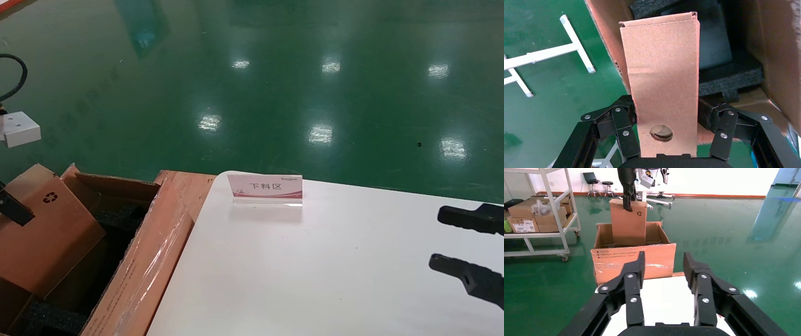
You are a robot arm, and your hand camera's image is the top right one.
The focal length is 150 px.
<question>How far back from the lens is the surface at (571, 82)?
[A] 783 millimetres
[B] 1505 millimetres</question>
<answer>B</answer>
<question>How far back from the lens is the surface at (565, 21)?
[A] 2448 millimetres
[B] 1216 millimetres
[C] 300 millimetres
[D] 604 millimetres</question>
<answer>B</answer>
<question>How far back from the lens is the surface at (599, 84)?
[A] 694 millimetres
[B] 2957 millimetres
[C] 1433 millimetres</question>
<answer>C</answer>
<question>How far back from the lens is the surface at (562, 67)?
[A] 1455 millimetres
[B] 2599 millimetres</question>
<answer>A</answer>
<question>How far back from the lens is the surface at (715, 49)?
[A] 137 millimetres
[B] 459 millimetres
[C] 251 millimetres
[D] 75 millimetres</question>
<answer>B</answer>
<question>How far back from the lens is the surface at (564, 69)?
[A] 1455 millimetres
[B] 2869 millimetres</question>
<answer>A</answer>
